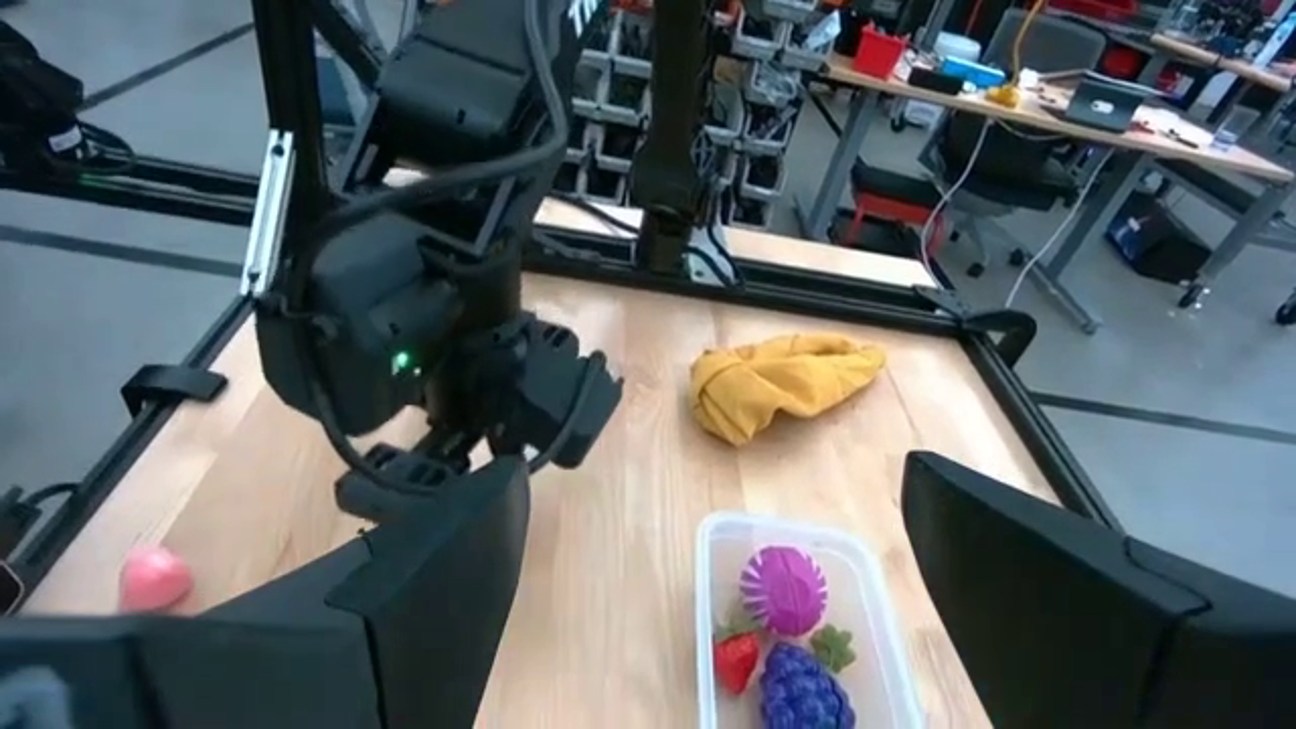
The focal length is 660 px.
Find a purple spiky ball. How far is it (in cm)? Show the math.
Pixel: (780, 584)
Edges: (752, 557), (817, 621)
Size in the image = √((817 - 752)² + (621 - 557)²) = 91 px
Real size ≈ 5.4 cm
Depth = focal length × real size / size in the image = 660 × 5.4 / 91 = 39.2 cm
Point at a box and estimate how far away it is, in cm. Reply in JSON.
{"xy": [875, 679], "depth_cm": 38.2}
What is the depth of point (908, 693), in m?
0.36
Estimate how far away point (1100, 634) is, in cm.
6.5
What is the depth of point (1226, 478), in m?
2.12
